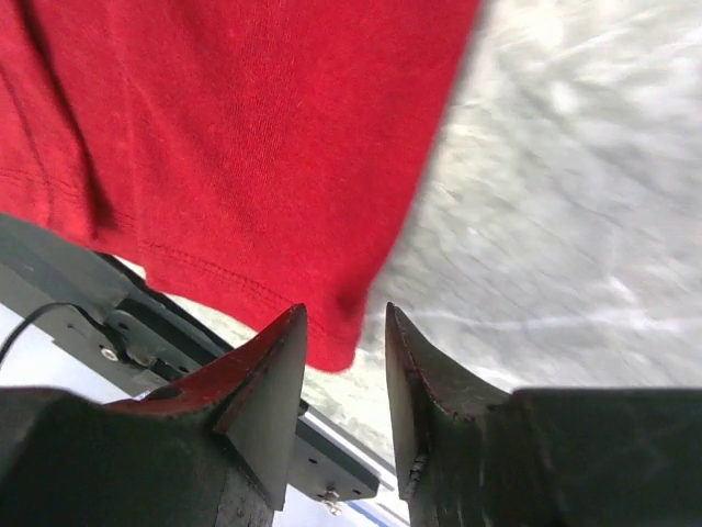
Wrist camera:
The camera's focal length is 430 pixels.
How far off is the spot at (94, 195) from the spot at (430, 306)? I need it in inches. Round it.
6 inches
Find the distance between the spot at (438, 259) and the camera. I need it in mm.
153 millimeters
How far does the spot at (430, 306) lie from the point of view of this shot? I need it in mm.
169 millimeters
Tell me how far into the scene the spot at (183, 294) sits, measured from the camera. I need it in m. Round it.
0.20 meters
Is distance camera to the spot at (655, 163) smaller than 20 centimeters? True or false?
true
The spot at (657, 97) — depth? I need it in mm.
102 millimeters
